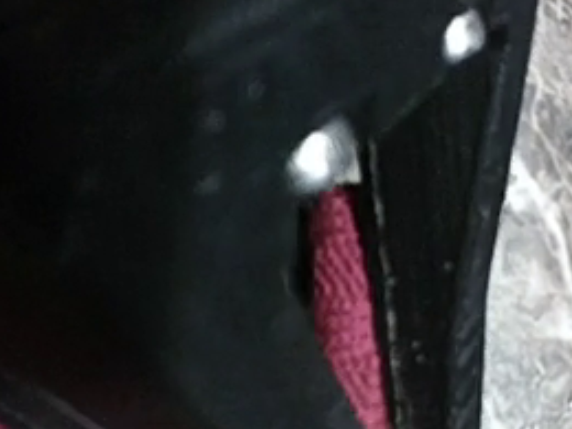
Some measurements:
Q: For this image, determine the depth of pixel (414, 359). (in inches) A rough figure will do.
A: 3 inches.
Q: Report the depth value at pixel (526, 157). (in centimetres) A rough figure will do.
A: 12 centimetres.
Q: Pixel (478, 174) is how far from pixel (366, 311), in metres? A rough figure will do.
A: 0.02 metres.
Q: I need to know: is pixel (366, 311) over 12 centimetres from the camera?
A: No.
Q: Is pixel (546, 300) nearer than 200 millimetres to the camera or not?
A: Yes.
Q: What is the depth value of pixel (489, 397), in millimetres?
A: 108 millimetres.
